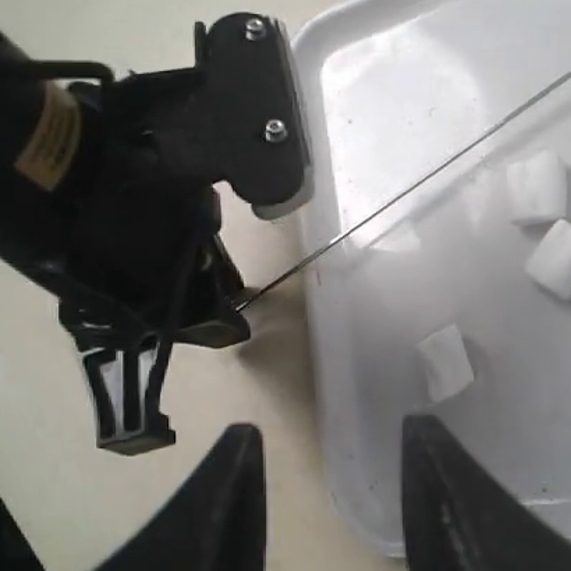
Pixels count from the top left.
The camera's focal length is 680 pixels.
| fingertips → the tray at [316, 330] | 7.8 inches |
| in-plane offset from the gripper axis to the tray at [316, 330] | left by 0.1 inches, down by 2.2 inches |
